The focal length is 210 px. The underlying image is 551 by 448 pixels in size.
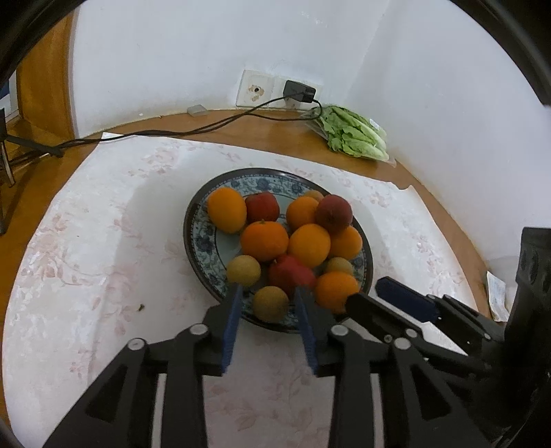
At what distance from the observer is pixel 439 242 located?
29.0cm

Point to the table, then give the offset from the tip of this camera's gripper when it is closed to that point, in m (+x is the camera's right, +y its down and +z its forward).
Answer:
[276, 133], offset (0.016, -0.226, 0.233)

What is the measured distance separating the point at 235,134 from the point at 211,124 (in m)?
0.05

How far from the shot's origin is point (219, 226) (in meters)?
0.17

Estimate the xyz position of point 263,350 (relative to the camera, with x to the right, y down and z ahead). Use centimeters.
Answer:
(-0.3, 7.9, 13.1)

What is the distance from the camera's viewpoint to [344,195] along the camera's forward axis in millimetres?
283

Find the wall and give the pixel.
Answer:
(207, 52)

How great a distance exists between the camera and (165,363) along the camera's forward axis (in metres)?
0.06

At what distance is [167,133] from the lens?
10.53 inches

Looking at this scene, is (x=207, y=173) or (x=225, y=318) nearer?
(x=225, y=318)

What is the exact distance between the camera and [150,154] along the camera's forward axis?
22.7cm

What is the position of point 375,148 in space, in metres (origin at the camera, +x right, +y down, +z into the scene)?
(0.237, -0.192, 0.394)

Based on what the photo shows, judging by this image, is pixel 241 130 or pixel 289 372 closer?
pixel 289 372

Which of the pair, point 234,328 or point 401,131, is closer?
point 234,328

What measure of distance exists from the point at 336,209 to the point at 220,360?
0.436 feet

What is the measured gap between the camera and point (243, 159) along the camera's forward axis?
0.27 metres

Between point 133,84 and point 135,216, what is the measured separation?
262 mm

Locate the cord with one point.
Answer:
[207,128]

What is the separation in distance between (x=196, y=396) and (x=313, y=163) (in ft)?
1.09

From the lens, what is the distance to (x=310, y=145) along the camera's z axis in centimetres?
37.2

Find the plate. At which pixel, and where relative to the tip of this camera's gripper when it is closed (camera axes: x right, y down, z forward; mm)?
[203, 241], offset (-49, -30, 30)
